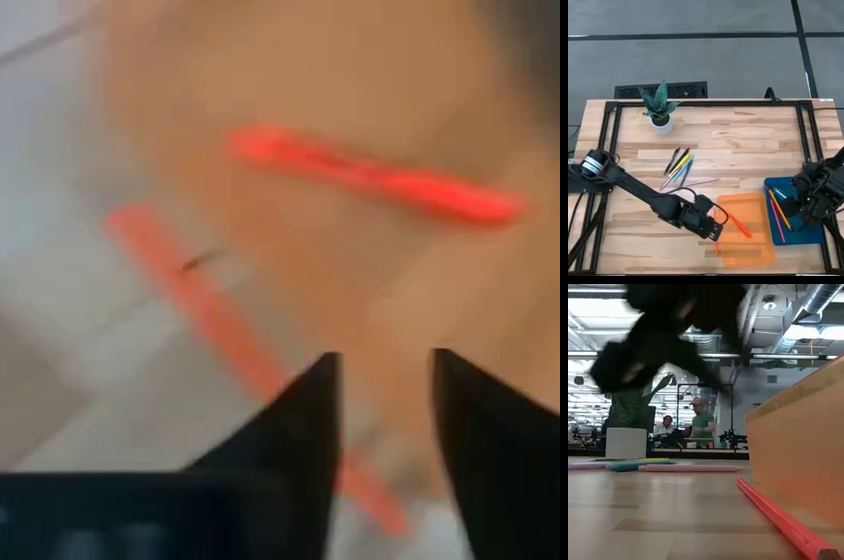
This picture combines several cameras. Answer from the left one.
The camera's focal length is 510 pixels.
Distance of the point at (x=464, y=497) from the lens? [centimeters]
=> 8.1 cm
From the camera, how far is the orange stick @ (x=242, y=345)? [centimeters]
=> 17.1 cm
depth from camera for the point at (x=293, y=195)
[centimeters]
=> 18.1 cm
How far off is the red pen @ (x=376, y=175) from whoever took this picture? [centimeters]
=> 19.5 cm
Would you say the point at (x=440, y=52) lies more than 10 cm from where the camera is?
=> Yep
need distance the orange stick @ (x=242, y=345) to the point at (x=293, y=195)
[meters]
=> 0.056 m
